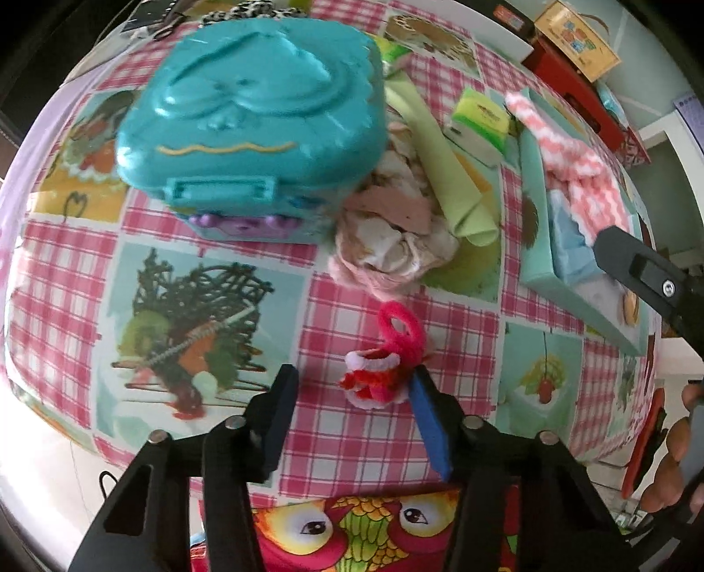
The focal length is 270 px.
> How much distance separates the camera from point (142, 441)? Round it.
4 inches.
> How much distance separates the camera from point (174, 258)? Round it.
5 inches.
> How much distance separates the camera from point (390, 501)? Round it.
4 inches.
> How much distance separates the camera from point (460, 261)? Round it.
6 inches.
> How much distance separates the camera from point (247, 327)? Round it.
5 inches.
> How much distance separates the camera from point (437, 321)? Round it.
6 inches.
